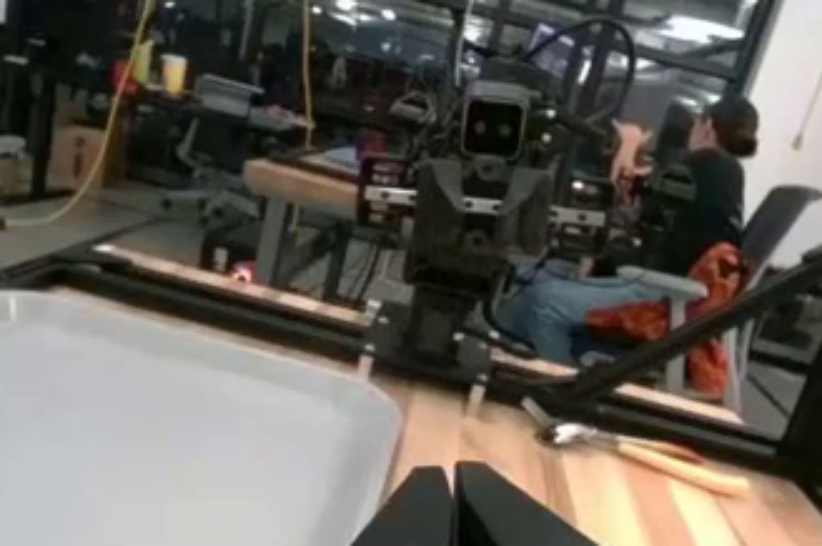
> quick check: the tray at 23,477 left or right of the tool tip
Left
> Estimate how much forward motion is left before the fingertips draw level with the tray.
314 millimeters
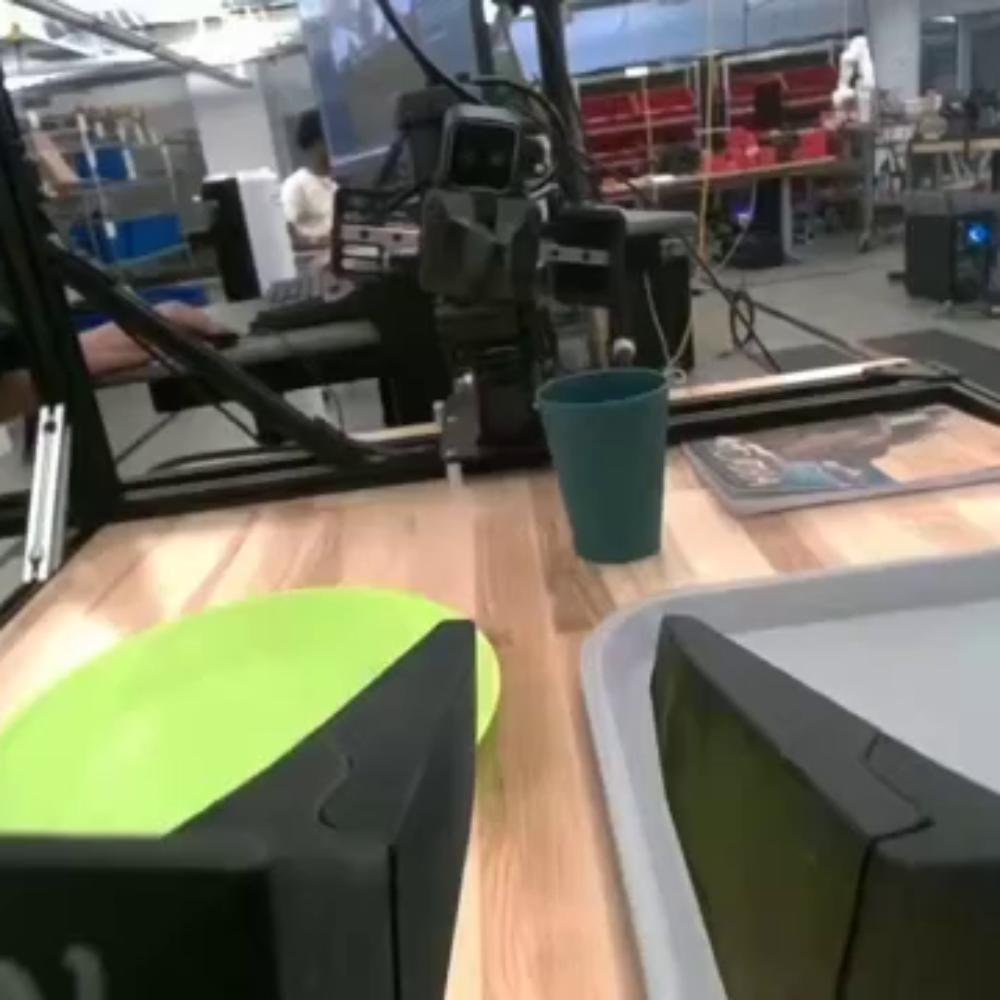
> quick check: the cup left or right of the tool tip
Right
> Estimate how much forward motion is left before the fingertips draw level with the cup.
394 millimeters
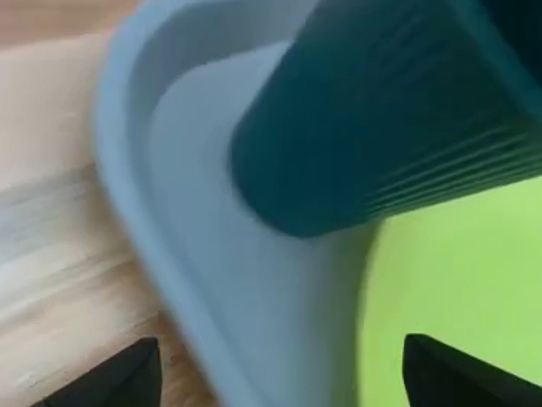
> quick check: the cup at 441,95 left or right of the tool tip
Right
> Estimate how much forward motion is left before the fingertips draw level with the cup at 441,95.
16 millimeters
